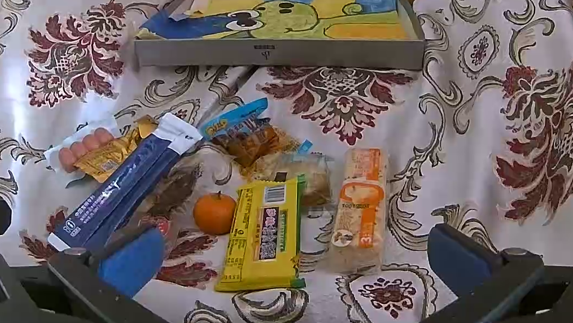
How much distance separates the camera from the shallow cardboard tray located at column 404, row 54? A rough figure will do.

44 centimetres.

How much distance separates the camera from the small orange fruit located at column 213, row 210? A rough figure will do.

31 centimetres.

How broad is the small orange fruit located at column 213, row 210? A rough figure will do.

3 centimetres.

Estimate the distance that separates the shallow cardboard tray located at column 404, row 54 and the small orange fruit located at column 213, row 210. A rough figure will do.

27 centimetres.

